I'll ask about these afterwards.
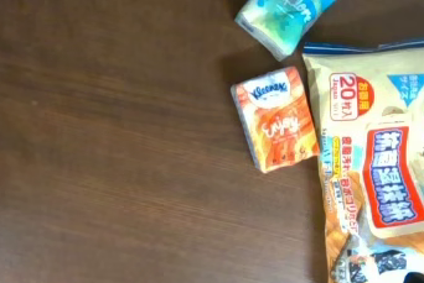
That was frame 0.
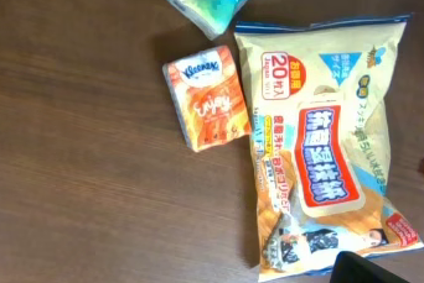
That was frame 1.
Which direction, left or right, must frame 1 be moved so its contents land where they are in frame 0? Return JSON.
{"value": "right"}
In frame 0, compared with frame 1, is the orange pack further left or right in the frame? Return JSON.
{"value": "right"}
